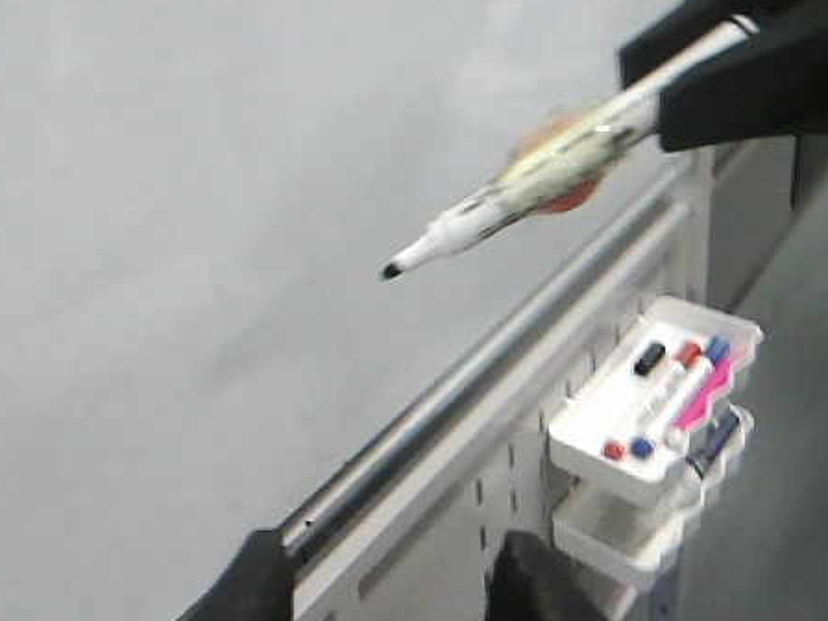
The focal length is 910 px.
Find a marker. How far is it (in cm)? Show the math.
Location: (588, 143)
Opposite edges: (555, 132), (589, 180)
Span in the image = √((589 - 555)² + (180 - 132)²) = 59 px
Actual span ≈ 1.7 cm
Distance from the camera = focal length · actual span / span in the image = 910 · 1.7 / 59 = 26.2 cm
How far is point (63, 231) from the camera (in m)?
0.294
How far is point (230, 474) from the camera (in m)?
0.386
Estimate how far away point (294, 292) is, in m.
0.388
